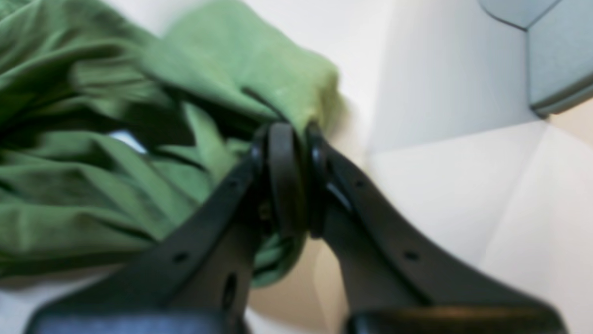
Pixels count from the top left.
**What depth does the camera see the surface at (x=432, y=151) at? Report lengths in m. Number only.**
0.234

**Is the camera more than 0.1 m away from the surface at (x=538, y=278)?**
Yes.

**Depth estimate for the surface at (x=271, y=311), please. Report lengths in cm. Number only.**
18.4

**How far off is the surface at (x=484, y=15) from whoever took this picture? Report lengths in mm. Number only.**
285

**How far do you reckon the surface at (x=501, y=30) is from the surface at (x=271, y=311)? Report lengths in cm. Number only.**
35.6

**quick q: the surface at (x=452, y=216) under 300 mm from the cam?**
Yes.

